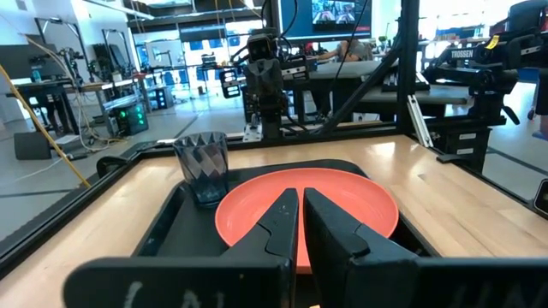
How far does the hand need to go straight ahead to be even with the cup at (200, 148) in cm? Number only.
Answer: 33.2
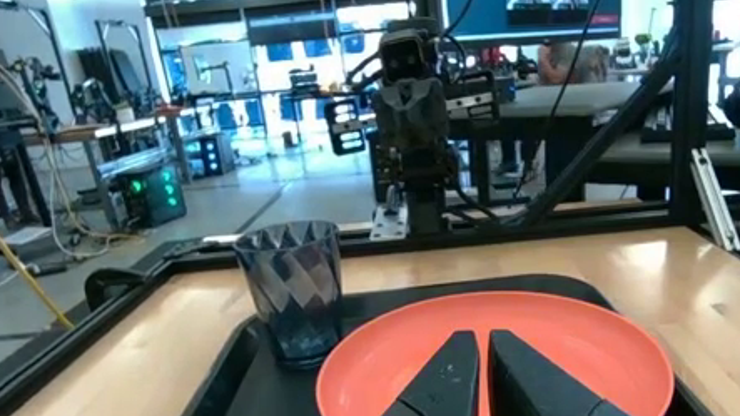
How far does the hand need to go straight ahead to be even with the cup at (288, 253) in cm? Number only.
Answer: 33.3
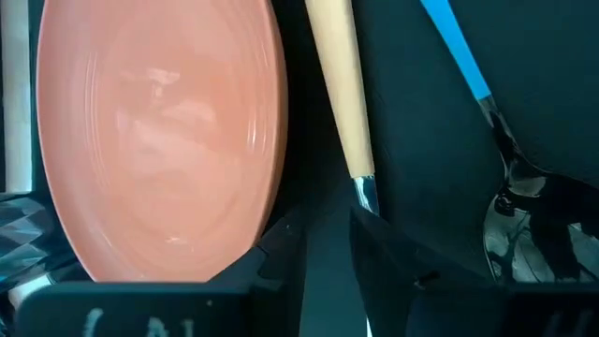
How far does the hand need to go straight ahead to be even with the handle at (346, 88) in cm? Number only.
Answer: 3.1
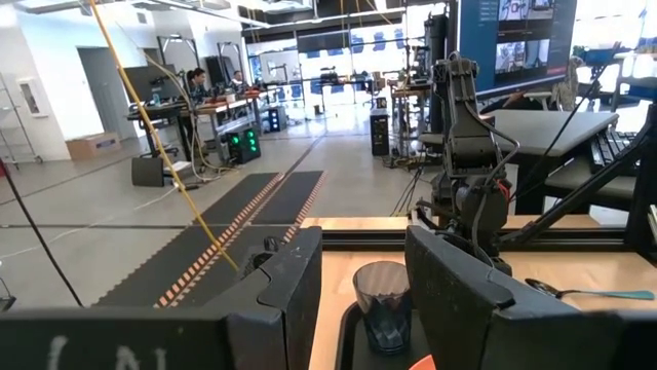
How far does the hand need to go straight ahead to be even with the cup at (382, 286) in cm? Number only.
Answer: 32.5
